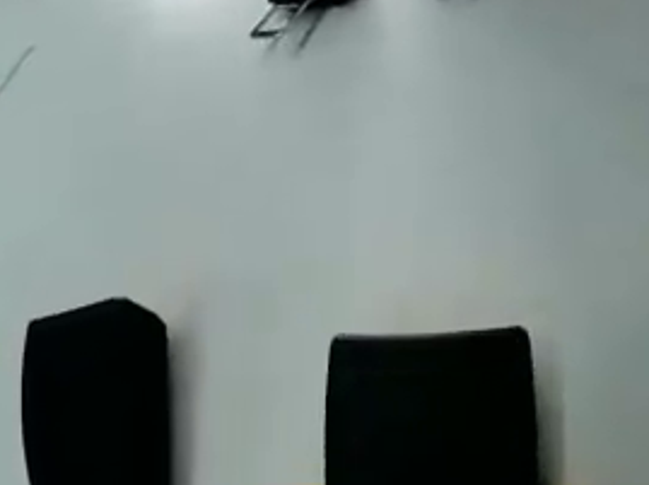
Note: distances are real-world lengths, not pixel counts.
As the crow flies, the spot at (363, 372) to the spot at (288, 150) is 121mm.
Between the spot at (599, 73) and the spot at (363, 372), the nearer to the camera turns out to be the spot at (363, 372).
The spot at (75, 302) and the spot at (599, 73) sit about 248mm from each other.
